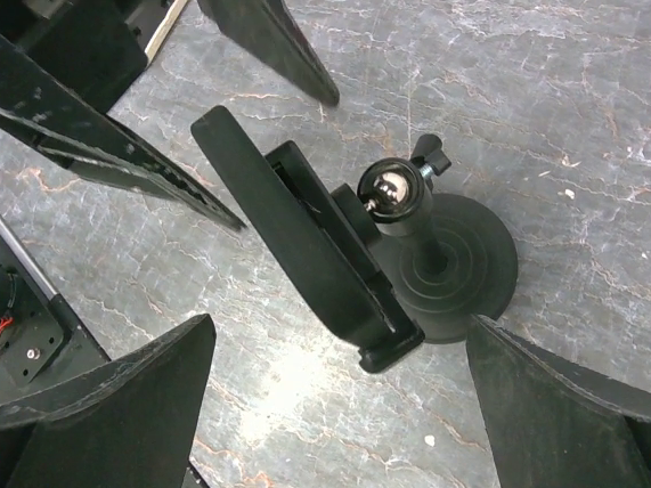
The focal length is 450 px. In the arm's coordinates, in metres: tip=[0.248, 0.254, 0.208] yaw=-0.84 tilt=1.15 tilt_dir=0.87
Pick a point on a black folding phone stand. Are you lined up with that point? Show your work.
Black folding phone stand: pixel (450, 268)
Going straight down, the gripper lands at: (419, 356)
Gap right in the picture ≈ 0.029 m
Gap up in the picture ≈ 0.059 m
Picture right, in the arm's axes = (cos(yaw), sin(yaw)) = (cos(-0.84), sin(-0.84)) = (0.667, -0.745)
Picture up, in the arm's axes = (-sin(yaw), cos(yaw)) = (0.745, 0.667)
Move = gap right × picture right + gap up × picture up = 0.029 × (0.667, -0.745) + 0.059 × (0.745, 0.667) = (0.063, 0.018) m
Goal = tip + move = (0.248, 0.254) + (0.063, 0.018) = (0.311, 0.272) m
Distance to move = √(0.063² + 0.018²) = 0.066 m
Lined up (within 0.02 m)? 0.066 ≥ 0.02, so no
